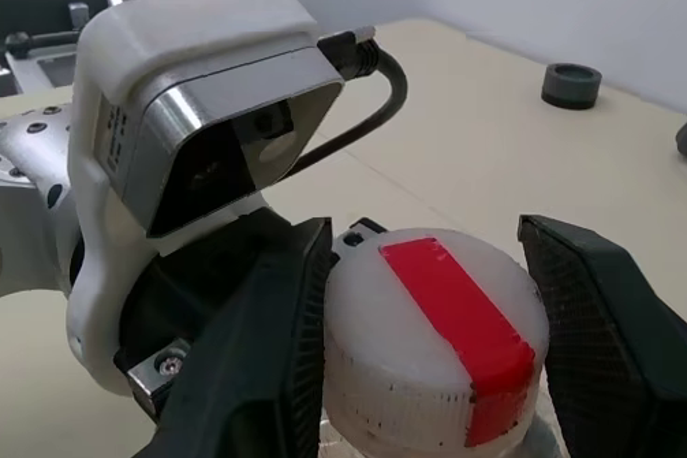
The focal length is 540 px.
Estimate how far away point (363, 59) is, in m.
0.122
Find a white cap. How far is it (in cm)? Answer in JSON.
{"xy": [437, 321], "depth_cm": 8.4}
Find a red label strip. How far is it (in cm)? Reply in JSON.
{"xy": [495, 354], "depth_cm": 7.9}
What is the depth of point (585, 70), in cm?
59.3
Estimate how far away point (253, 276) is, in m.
0.076
